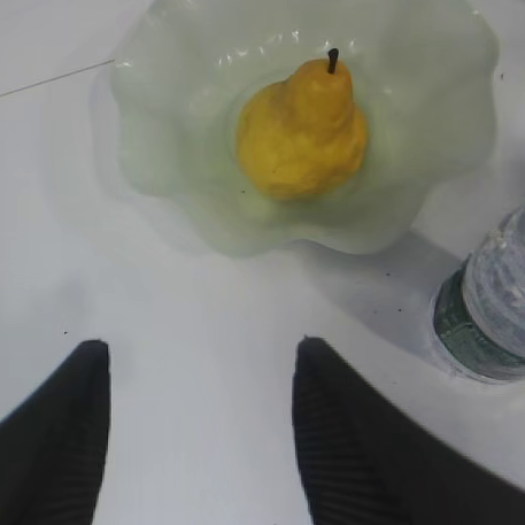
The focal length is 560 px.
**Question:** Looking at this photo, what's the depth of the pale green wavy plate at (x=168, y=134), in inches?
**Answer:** 14.3

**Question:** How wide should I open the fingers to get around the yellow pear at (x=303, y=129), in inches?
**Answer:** 2.8

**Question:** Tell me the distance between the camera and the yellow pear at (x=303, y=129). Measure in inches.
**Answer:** 11.7

